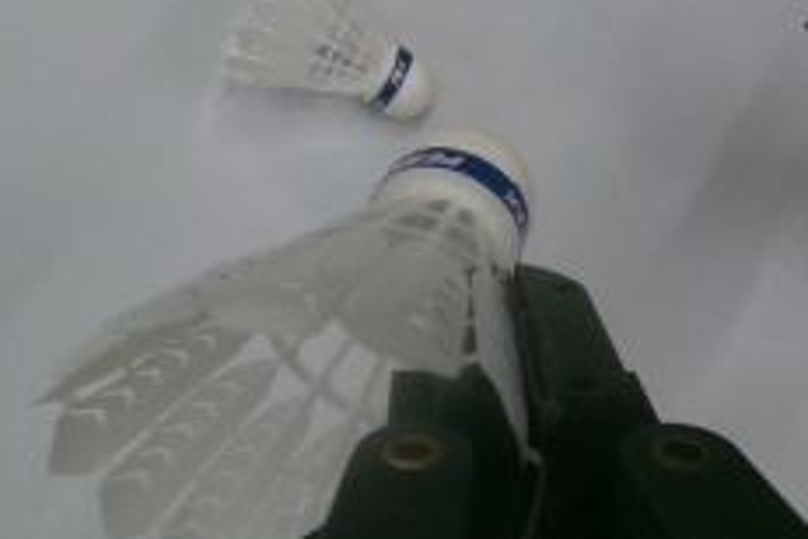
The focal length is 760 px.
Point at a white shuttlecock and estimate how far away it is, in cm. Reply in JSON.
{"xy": [309, 47], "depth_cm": 27.0}
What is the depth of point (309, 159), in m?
0.299
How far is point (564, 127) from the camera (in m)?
0.336
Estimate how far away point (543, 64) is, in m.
0.342
